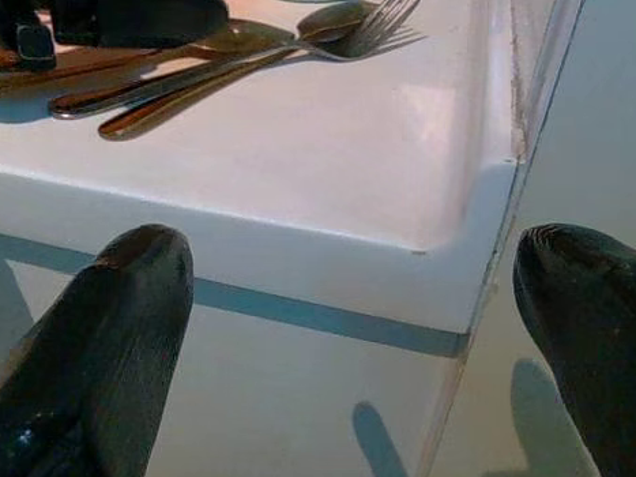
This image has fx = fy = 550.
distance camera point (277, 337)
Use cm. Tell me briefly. By my estimate, point (277, 337) is 24.0 cm from the camera.
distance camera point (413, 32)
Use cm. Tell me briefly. By my estimate, point (413, 32) is 29.6 cm from the camera.
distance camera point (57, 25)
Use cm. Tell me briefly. By my estimate, point (57, 25) is 19.4 cm from the camera.
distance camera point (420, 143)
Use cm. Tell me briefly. By my estimate, point (420, 143) is 21.2 cm from the camera.
